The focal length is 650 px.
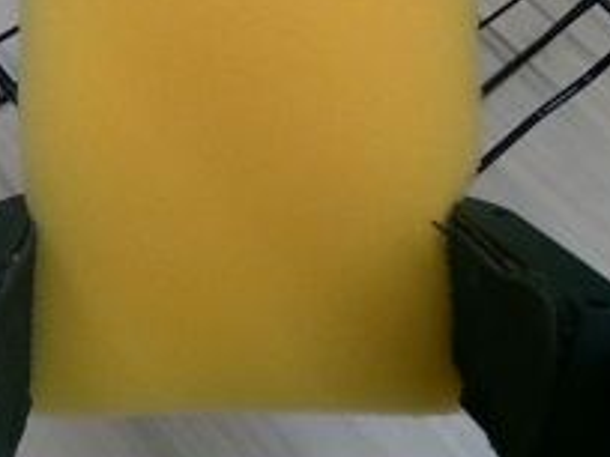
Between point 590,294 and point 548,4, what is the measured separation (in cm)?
25.7

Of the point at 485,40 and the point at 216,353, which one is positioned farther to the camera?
the point at 485,40

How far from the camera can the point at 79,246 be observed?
0.088 meters

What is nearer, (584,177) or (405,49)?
(405,49)

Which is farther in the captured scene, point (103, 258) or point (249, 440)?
point (249, 440)

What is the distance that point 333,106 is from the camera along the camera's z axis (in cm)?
9.5

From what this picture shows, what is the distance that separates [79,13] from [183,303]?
0.146ft

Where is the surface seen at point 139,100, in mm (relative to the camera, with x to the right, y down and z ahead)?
(-24, -18, 90)

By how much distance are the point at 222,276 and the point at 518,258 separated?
38mm

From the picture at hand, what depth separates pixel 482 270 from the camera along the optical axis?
0.088 meters

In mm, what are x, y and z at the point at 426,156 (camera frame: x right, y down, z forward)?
(17, -10, 97)

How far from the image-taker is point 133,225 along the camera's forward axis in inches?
3.53

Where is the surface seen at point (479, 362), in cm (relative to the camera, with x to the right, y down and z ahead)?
(2.2, 1.7, 9.0)

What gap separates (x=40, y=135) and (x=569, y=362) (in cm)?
7.1

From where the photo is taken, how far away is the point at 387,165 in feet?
0.315

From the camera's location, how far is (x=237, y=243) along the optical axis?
0.092 meters

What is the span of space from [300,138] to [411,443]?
14.6cm

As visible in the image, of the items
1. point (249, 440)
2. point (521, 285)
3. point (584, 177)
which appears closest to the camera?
point (521, 285)

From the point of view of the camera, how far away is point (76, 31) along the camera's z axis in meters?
0.089

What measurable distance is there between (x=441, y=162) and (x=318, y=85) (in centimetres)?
2.1

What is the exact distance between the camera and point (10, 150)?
208 mm

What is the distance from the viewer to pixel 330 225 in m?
0.095

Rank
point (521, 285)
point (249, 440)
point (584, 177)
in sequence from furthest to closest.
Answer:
point (584, 177), point (249, 440), point (521, 285)
